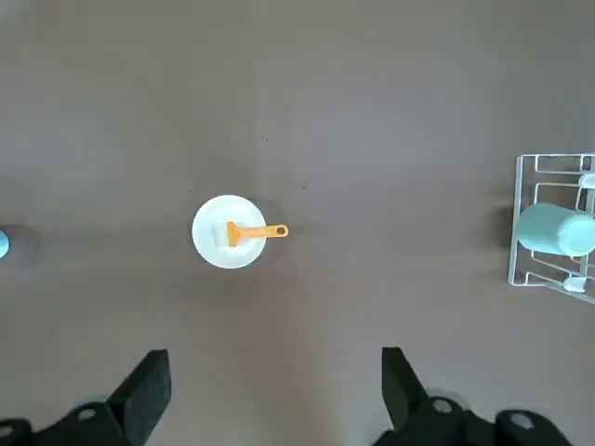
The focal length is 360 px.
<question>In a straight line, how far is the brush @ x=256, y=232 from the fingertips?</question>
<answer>43.6 cm</answer>
